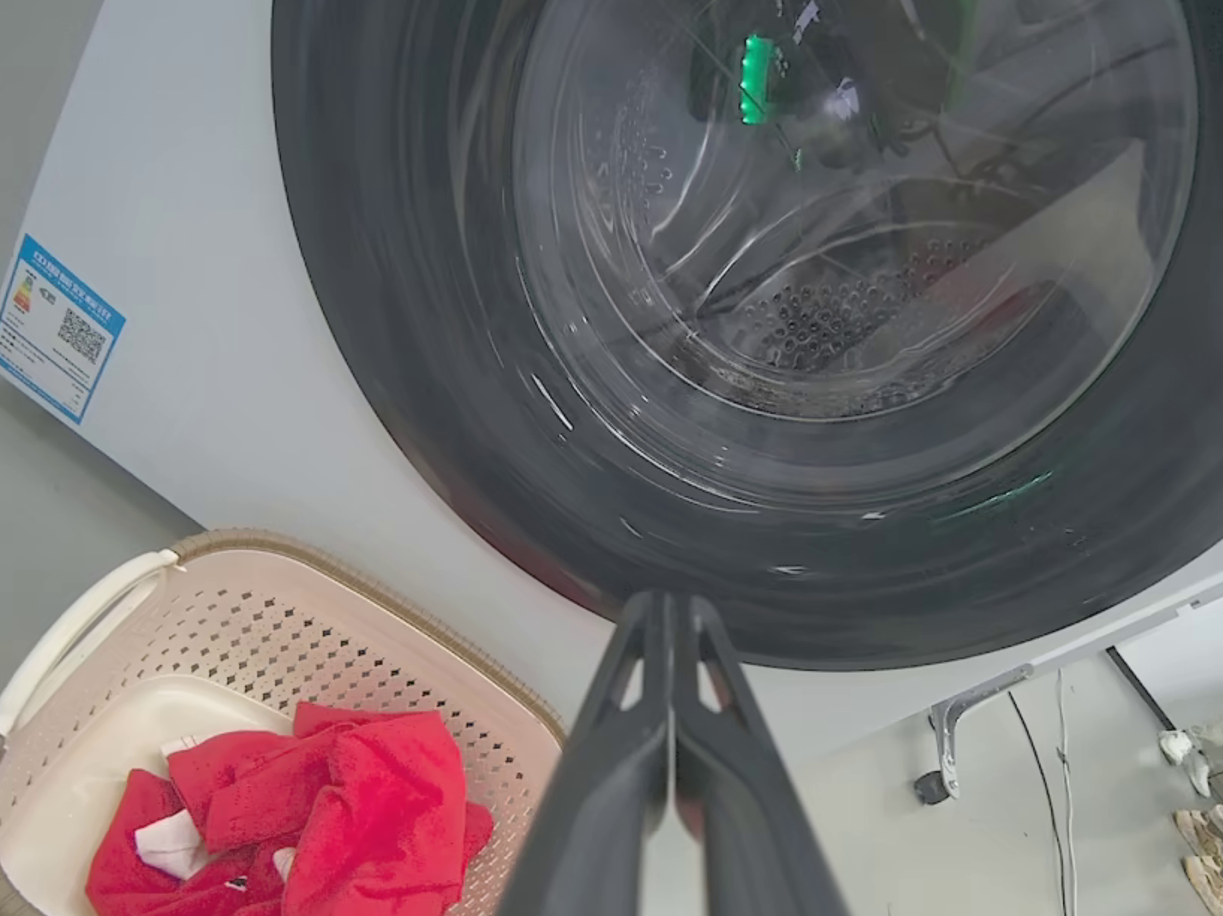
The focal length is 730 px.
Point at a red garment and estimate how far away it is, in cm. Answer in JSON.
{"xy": [341, 789], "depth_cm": 34.9}
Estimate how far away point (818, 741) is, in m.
0.498
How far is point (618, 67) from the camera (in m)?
0.323
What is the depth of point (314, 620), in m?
0.418
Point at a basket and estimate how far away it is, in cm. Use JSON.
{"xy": [228, 629], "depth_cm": 41.4}
